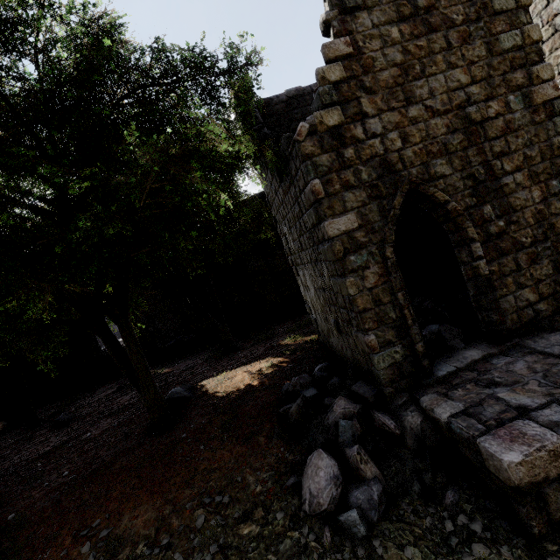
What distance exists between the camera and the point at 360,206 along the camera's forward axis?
577cm

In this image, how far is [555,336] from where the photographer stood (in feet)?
19.1

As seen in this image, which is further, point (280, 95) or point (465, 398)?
point (280, 95)

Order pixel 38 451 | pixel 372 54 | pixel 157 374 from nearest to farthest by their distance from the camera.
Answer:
pixel 372 54 < pixel 38 451 < pixel 157 374

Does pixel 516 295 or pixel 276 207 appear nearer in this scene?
pixel 516 295

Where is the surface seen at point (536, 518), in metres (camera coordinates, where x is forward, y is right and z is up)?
(3.69, 3.39, -3.14)

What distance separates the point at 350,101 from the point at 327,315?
5531 millimetres

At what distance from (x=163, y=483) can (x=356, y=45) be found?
994cm

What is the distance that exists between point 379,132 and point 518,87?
3.41 m

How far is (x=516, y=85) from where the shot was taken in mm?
6137

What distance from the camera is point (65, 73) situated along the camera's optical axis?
17.8 feet

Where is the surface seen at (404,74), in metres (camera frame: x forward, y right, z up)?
(5.84, 2.60, 4.28)

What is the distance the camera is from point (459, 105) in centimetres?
599

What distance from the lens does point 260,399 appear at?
791cm

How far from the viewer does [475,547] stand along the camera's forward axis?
3.82 meters

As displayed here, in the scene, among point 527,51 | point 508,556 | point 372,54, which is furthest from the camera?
point 527,51

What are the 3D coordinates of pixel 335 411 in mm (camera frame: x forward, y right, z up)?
(6008, 1192, -2826)

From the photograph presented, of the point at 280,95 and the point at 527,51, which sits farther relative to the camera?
the point at 280,95

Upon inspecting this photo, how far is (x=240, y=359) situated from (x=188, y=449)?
5.83 m

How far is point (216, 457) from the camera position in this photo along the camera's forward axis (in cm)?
632

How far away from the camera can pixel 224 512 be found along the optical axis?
16.8ft

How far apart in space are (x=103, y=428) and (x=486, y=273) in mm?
12191

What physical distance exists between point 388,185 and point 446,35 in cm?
344
